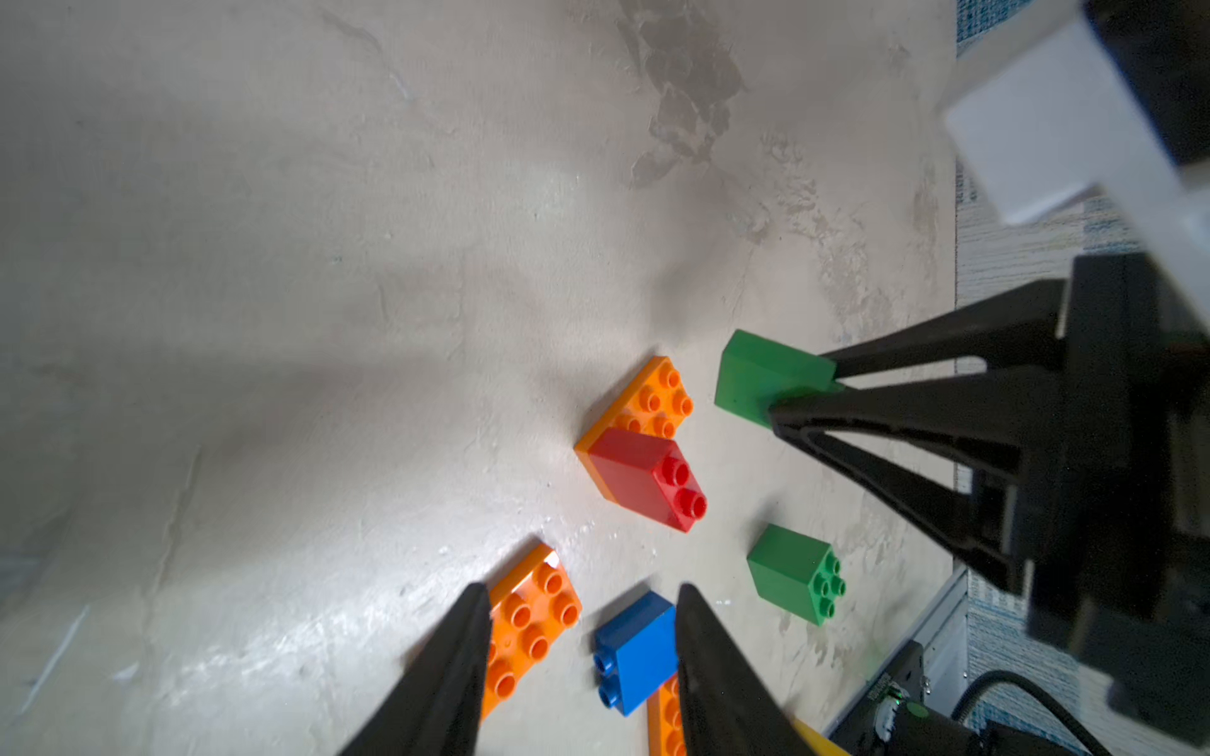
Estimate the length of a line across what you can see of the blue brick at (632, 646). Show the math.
Actual span ≈ 3.5 cm
Opposite edges: (612, 620), (661, 684)
Span in the image = √((661 − 612)² + (684 − 620)²) = 81 px
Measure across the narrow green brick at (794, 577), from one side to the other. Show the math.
Actual span ≈ 4.3 cm
Opposite edges: (780, 607), (814, 539)
Span in the image = √((814 − 780)² + (607 − 539)²) = 76 px
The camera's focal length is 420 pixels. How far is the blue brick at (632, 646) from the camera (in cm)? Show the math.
Distance = focal length × actual span / span in the image = 420 × 3.5 / 81 = 18.1 cm
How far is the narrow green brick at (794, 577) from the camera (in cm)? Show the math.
Distance = focal length × actual span / span in the image = 420 × 4.3 / 76 = 23.8 cm
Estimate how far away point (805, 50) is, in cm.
29.0
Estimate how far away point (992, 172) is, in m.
0.082
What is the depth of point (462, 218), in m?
0.153
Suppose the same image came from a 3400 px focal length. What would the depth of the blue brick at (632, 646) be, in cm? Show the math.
Distance = focal length × actual span / span in the image = 3400 × 3.5 / 81 = 146.9 cm
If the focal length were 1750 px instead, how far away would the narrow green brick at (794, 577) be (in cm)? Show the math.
Distance = focal length × actual span / span in the image = 1750 × 4.3 / 76 = 99.0 cm
